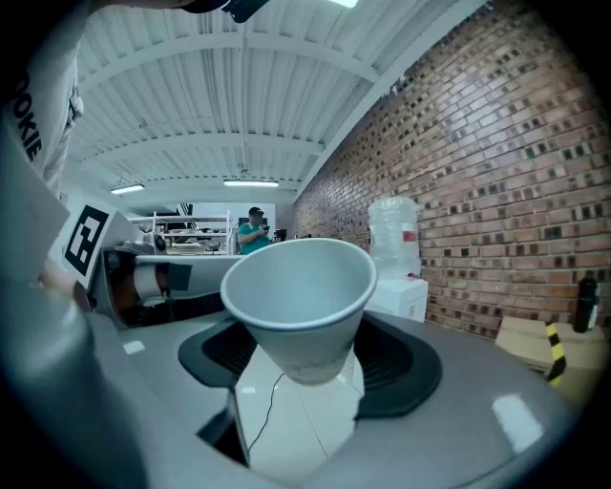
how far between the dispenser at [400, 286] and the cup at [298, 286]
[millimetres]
702 mm
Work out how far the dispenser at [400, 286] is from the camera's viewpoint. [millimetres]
599 mm
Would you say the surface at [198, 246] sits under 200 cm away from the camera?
no
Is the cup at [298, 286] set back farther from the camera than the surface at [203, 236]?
no
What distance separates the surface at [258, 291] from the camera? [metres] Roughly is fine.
0.08 m
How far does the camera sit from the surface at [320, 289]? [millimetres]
93 mm
